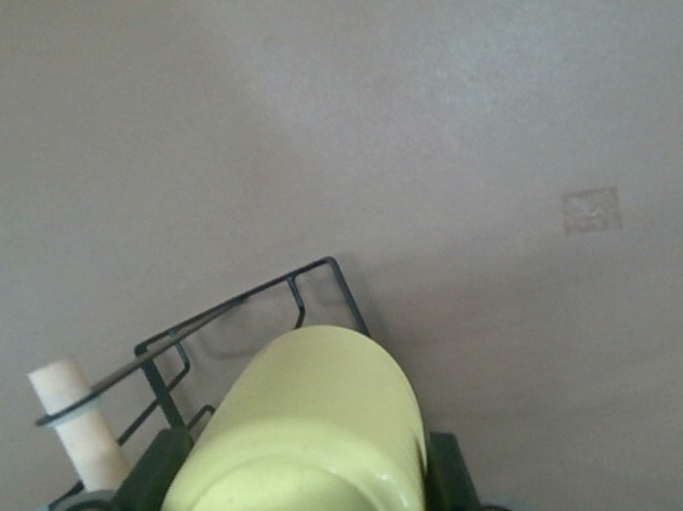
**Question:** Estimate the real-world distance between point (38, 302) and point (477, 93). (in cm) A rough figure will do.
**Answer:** It's about 29 cm.

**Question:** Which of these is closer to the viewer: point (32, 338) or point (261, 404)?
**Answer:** Point (261, 404) is nearer.

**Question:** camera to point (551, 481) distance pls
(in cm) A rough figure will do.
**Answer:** Its depth is about 34 cm.

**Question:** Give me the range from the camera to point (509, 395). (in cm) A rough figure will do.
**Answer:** Depth: 33 cm.

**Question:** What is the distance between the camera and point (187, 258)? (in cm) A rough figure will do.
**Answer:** Close to 35 cm.

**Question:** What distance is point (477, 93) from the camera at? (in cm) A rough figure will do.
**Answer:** 32 cm, roughly.

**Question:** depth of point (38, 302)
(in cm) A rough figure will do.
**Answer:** 37 cm.

